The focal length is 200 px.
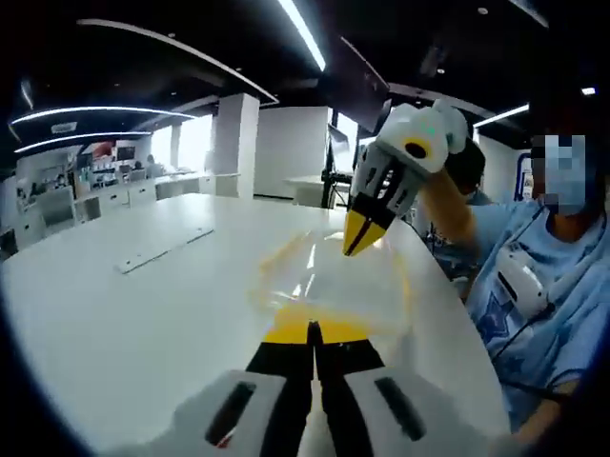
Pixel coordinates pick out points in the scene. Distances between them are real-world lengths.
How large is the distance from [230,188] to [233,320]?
4154 mm

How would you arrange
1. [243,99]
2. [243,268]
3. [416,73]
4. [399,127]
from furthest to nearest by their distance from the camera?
[243,99], [416,73], [243,268], [399,127]

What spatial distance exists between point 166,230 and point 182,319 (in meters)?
0.375

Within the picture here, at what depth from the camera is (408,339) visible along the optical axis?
7.53 inches

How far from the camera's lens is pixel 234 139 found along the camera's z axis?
3832mm

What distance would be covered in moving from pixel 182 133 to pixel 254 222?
5.943 metres

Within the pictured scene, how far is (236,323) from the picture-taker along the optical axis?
20.5cm

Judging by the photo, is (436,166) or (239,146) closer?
(436,166)

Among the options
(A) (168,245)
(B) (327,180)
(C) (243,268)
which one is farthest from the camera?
(B) (327,180)

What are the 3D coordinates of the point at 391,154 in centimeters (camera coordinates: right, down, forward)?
(9.4, -8.4, 20.9)

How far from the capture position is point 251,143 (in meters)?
4.216

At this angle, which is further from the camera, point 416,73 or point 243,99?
point 243,99

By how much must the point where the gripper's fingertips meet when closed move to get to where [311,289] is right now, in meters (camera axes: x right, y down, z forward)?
(0.004, 0.043, 0.165)

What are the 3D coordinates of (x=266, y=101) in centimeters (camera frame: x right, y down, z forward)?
(-111.3, -319.3, 430.2)

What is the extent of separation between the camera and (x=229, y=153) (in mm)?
3935

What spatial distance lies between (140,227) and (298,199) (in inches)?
83.37

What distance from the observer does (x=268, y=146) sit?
4718mm

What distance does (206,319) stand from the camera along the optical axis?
0.199 m

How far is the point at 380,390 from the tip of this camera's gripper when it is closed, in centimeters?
8.5

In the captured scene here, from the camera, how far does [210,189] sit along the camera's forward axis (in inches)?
114.37

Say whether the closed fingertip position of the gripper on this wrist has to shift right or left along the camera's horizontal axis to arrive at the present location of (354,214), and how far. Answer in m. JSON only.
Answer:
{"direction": "right", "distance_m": 0.051}

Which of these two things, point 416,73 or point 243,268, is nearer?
point 243,268

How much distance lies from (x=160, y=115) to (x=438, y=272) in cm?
698.3

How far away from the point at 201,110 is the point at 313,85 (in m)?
3.075

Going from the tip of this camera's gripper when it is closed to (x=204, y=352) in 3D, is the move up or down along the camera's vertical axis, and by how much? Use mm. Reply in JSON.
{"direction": "down", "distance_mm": 76}

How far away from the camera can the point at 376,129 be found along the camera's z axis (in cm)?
147.0

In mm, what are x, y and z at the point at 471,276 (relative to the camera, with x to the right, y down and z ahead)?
(764, 234, 706)
